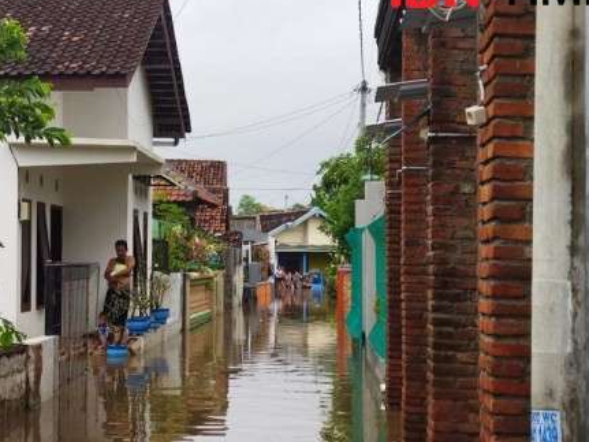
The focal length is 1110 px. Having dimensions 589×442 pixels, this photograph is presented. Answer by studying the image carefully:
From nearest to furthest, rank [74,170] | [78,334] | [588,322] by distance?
[588,322] < [78,334] < [74,170]

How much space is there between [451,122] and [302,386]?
700 cm

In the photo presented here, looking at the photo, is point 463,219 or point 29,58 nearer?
point 463,219

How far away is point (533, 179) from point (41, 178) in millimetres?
14195

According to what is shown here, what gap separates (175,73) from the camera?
22749 mm

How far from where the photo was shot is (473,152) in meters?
8.18

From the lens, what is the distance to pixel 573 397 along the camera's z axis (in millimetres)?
4304

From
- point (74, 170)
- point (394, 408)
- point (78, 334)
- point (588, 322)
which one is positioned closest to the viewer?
point (588, 322)

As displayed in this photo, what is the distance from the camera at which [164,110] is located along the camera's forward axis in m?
23.8

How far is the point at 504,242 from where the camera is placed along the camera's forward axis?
16.5 ft

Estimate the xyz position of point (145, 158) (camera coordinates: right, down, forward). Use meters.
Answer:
(-2.49, -1.05, 18.41)

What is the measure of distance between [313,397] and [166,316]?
8281 millimetres

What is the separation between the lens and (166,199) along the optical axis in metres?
28.4

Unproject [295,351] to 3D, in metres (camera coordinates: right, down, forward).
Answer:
(0.02, 2.36, 20.12)

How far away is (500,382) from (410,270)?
527 cm

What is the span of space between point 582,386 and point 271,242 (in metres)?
61.0

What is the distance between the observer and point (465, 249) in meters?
8.11

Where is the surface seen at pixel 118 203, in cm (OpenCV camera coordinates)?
(-320, -32, 1997)

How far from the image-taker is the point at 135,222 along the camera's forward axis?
71.3 ft

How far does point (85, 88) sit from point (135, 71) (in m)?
2.08

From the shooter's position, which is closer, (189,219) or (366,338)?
(366,338)

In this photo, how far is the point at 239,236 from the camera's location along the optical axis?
47.5 m

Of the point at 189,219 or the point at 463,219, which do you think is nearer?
the point at 463,219
